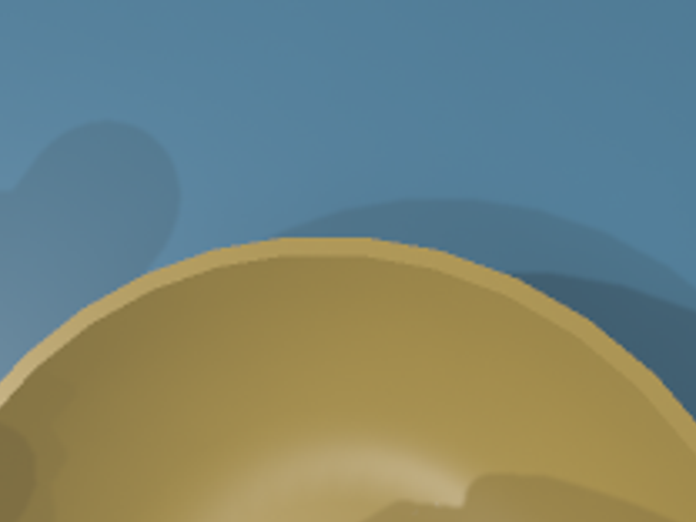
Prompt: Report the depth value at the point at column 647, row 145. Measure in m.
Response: That's 0.200m.

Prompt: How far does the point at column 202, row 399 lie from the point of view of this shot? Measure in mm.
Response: Around 189mm.

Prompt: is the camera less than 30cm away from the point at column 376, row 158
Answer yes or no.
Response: yes

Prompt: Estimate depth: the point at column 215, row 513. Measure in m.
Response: Depth: 0.193m.

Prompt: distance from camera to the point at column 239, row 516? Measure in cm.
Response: About 19.3cm.

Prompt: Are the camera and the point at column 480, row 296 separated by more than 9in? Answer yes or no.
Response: no

